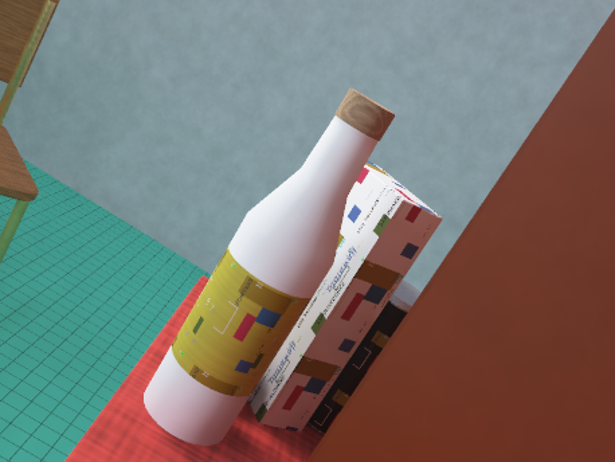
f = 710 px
[request] Can you tell me which is farther away, the bottle at column 263, row 284 or the point at column 427, row 128?
[reply] the point at column 427, row 128
[request] Give me the depth of the point at column 12, row 254. Roughly is fine.
[reply] 2.3 m
[request] How far from the bottle at column 263, row 284 is the point at column 12, row 254? Roughly is fine.
[reply] 2.1 m
[request] The point at column 357, row 365 closer than the point at column 273, row 67?
[reply] yes
[request] From the point at column 273, row 67, how far is the point at column 357, row 365? Roughly is fine.
[reply] 2.5 m
[request] Could you estimate how far the point at column 426, row 259 is from the camera? Roughly is fine.
[reply] 2.9 m
[request] Which is closer to the camera if you compare the point at column 514, row 277 and the point at column 403, row 180?
[reply] the point at column 514, row 277
